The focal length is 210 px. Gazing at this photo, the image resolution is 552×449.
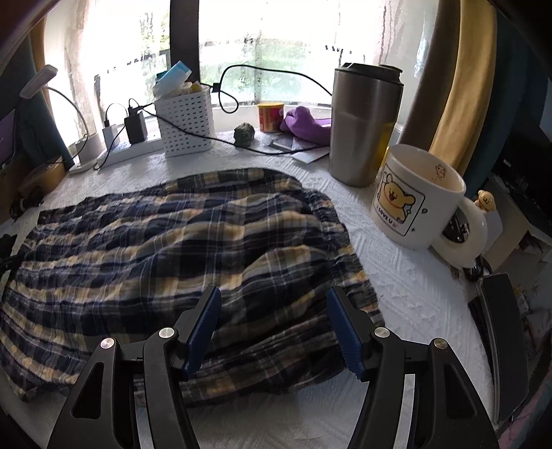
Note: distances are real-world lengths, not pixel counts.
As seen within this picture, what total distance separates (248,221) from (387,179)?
0.142 meters

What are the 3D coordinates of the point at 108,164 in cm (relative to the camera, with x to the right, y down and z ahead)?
(-36.8, -16.2, 35.0)

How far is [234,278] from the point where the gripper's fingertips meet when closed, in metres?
0.029

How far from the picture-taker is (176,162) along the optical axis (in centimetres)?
32.9

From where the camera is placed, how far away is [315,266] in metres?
0.136

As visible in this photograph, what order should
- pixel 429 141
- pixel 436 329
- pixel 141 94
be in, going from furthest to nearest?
pixel 141 94 → pixel 429 141 → pixel 436 329

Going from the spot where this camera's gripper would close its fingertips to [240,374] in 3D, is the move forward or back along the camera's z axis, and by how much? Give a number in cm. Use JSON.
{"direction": "back", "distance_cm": 2.5}

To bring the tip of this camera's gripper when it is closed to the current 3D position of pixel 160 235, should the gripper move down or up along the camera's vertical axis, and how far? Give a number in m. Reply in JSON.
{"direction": "up", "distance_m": 0.039}

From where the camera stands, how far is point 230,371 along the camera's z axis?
0.104 m

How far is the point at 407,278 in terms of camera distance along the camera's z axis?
6.69 inches

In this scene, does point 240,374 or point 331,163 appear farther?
point 331,163

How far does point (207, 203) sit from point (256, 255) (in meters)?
0.082

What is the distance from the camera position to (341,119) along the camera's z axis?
216 mm

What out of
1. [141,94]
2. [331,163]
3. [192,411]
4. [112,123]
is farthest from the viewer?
[141,94]

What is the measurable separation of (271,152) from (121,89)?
6.525 feet

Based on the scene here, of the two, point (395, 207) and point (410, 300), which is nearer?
point (410, 300)

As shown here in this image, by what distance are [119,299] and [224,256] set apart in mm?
86

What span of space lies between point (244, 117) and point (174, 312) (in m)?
0.514

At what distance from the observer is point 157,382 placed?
0.049 m

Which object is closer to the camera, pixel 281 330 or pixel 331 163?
pixel 281 330

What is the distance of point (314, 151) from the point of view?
0.319m

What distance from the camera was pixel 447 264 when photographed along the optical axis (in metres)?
0.176

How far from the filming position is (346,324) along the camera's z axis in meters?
0.082

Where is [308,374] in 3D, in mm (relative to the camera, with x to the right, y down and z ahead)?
(21, 81, 106)

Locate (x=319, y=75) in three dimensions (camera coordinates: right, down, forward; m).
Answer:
(0.433, -1.511, 1.527)

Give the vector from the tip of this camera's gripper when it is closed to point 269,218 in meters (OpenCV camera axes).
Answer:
(-0.004, -0.051, 0.030)

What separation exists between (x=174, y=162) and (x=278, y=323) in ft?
1.089
